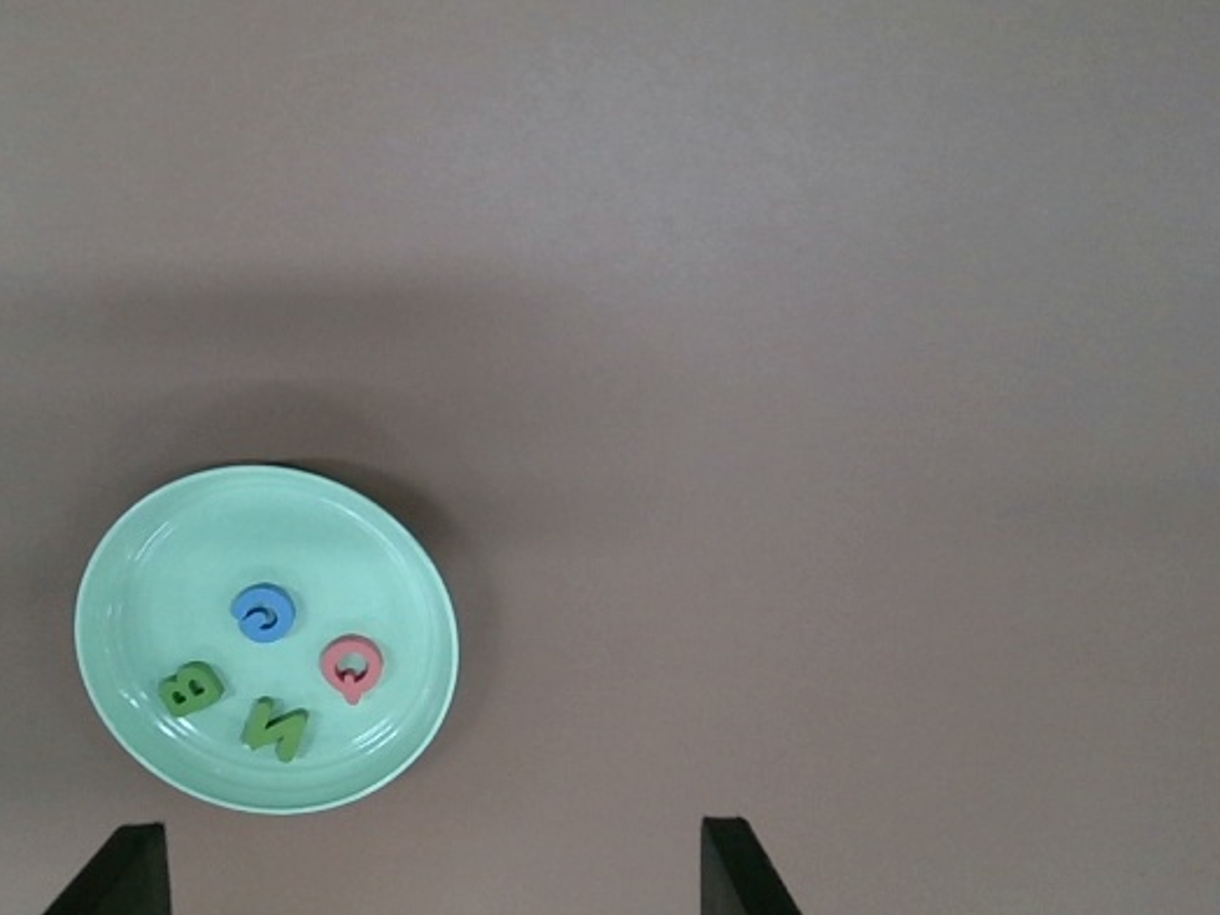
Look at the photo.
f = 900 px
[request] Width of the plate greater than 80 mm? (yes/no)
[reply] Yes
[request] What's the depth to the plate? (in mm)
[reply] 469
